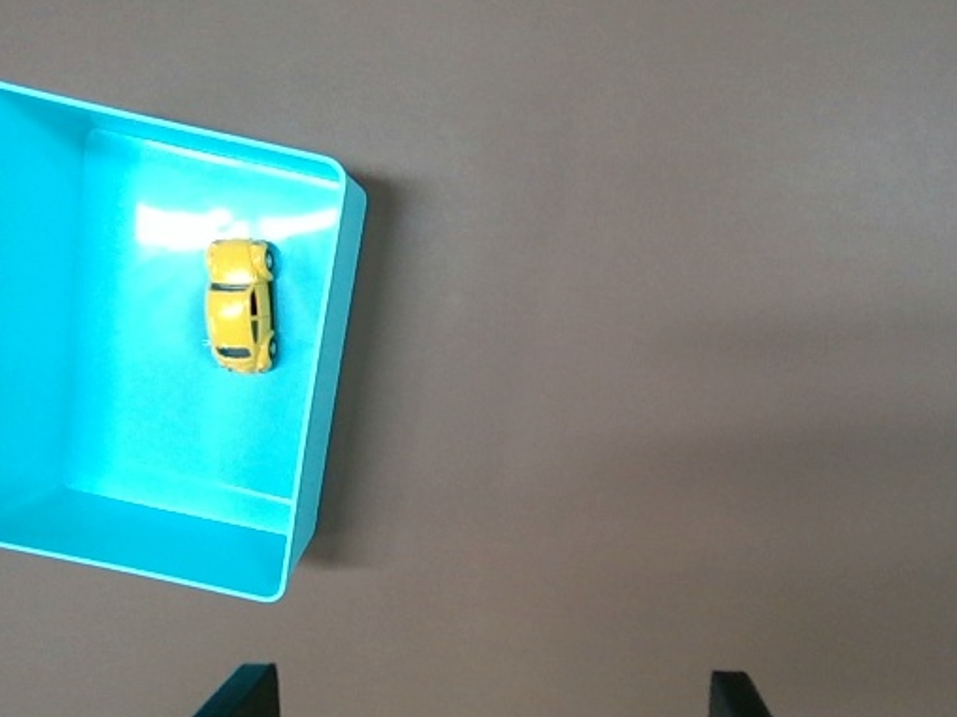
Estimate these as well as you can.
To get the yellow beetle car more centred, should the arm rotate the camera a bit right? no
Would tapping the yellow beetle car from the right move it closer to the middle of the image? no
Before grasping, the arm should get the turquoise bin near (117, 451) into the image centre. Should the camera yaw left or right? left
